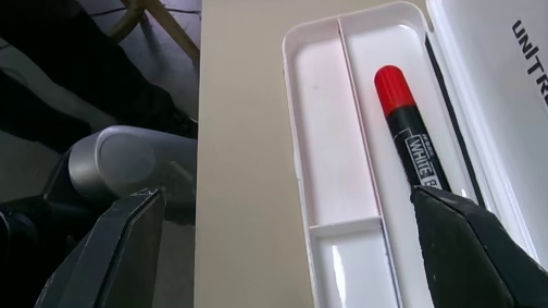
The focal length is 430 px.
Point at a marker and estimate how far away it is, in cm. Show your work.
Pixel: (420, 161)
Endpoints: (392, 137), (424, 125)
Apparent size = sqrt((424 - 392)^2 + (137 - 125)^2) = 34 px
Real size: about 1.7 cm
Depth = focal length * real size / apparent size = 430 * 1.7 / 34 = 21.5 cm
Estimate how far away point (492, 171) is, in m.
0.200
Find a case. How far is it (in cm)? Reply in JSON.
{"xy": [507, 75], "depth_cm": 19.1}
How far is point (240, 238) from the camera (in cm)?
23.8
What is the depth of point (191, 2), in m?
1.510
